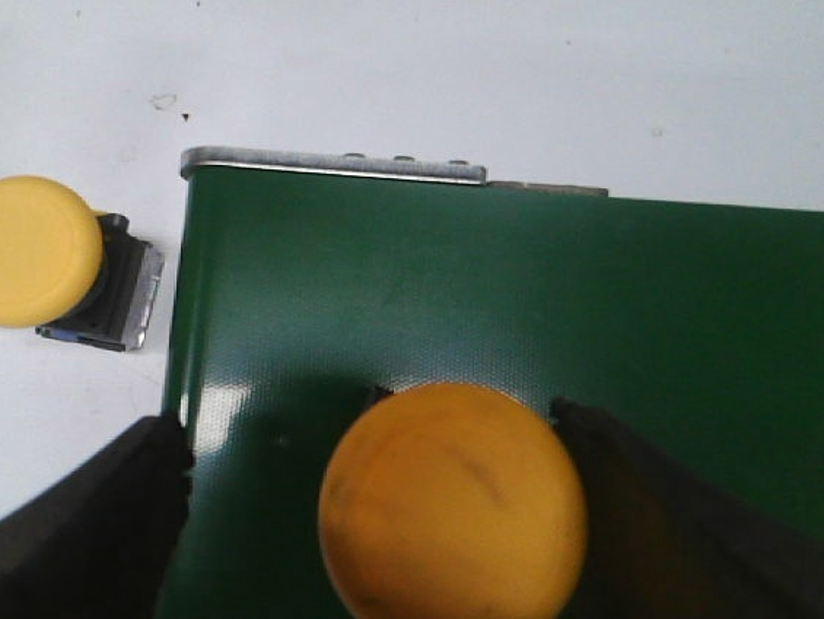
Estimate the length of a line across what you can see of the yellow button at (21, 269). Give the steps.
True size ≈ 3.7 cm
Opposite edges: (21, 177), (21, 326)
Apparent size = 326 - 177 = 149 px
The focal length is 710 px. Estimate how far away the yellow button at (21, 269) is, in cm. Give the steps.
Depth = focal length × true size / apparent size = 710 × 3.7 / 149 = 17.6 cm
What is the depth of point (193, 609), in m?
0.168
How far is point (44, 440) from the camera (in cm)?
24.1
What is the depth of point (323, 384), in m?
0.178
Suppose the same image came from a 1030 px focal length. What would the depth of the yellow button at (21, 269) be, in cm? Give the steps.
Depth = focal length × true size / apparent size = 1030 × 3.7 / 149 = 25.6 cm
